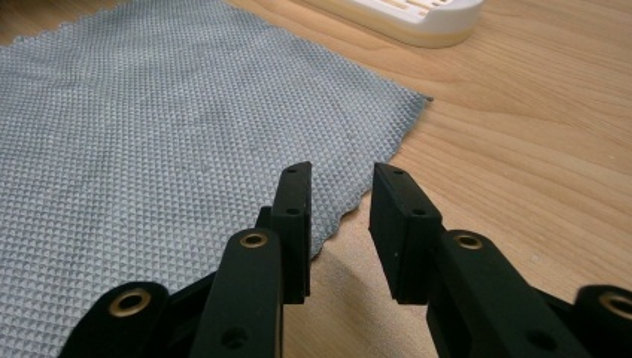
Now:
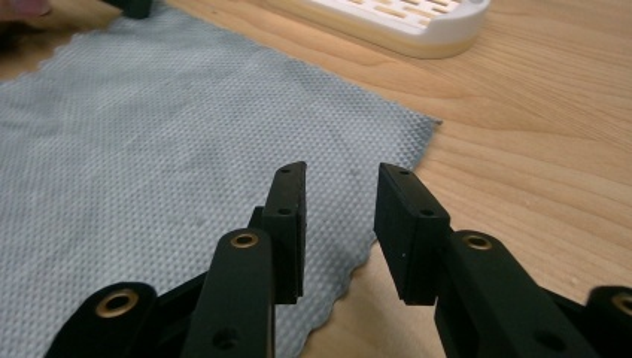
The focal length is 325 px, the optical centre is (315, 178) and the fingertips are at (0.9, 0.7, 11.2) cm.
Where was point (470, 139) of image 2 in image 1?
[458, 117]
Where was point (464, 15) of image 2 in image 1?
[460, 7]
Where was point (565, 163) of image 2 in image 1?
[542, 142]
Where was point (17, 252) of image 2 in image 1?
[33, 183]
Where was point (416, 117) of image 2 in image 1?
[410, 93]
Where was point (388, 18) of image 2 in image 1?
[390, 8]
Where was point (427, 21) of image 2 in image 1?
[426, 12]
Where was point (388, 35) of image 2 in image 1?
[389, 23]
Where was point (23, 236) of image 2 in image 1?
[39, 171]
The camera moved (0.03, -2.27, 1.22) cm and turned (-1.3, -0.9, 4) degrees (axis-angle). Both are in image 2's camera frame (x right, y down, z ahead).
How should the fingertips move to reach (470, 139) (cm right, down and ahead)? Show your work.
In image 1: (458, 117)
Lens distortion: small
Without the rotation = (458, 117) rotated by (1.3, 0.9, -4) degrees = (460, 99)
Shift in y = 99 - 139 = -40 px
Pixels from centre = 99 - 178 = -79 px
Depth = (focal length * move down - pixels from centre * move ahead) / shift = (325 * (-2.27) - (-79) * 1.22) / (-40) = (-737.75 - (-96.38)) / (-40) = -641.37 / (-40) = 16.0 cm
Right of the camera = (x - centre x) * depth / focal length = (470 - 315) * 16.0 / 325 = 7.6 cm
Down from the camera = (y - centre y) * depth / focal length = (139 - 178) * 16.0 / 325 = -1.9 cm
Offset = (right, down, depth) - fingertips = (7.6, -1.9, 16.0) - (0.9, 0.7, 11.2) = (6.7, -2.6, 4.8) cm
Between the fingers? no
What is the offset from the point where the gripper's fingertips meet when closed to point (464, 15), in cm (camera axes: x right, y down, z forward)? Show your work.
In image 1: (460, 7)
Lens distortion: small
Without the rotation = (460, 7) rotated by (1.3, 0.9, -4) degrees = (455, -14)
Shift in y = -14 - 15 = -29 px
Pixels from centre = -14 - 178 = -192 px
Depth = (focal length * move down - pixels from centre * move ahead) / shift = (325 * (-2.27) - (-192) * 1.22) / (-29) = (-737.75 - (-234.24)) / (-29) = -503.51 / (-29) = 17.4 cm
Right of the camera = (x - centre x) * depth / focal length = (464 - 315) * 17.4 / 325 = 8.0 cm
Down from the camera = (y - centre y) * depth / focal length = (15 - 178) * 17.4 / 325 = -8.7 cm
Offset = (right, down, depth) - fingertips = (8.0, -8.7, 17.4) - (0.9, 0.7, 11.2) = (7.1, -9.4, 6.2) cm
Between the fingers? no
